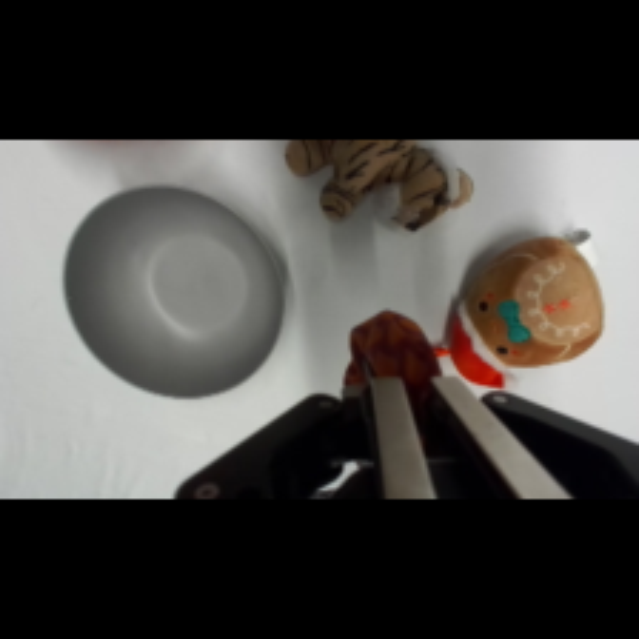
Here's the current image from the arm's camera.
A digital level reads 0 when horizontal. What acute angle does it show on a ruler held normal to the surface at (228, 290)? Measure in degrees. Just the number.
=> 89
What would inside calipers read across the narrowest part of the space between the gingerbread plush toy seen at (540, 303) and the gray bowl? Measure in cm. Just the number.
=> 15.6
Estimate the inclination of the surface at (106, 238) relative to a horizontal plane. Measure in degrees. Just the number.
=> 69
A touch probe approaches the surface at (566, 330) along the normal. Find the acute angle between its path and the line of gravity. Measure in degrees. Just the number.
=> 7
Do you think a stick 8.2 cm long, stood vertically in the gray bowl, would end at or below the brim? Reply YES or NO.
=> NO
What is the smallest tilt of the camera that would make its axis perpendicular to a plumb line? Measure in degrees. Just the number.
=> 73
